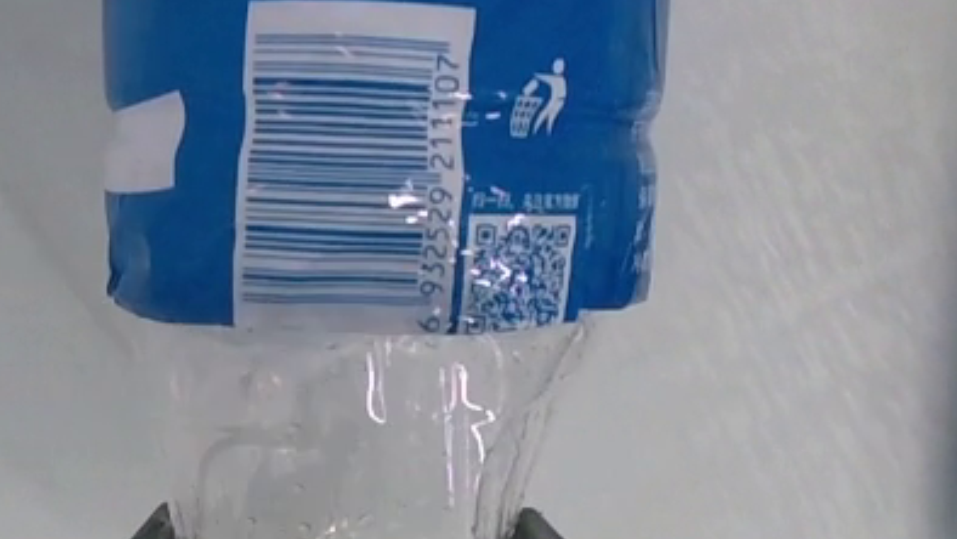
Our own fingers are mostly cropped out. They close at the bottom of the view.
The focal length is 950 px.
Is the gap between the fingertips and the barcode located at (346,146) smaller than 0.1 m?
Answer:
Yes.
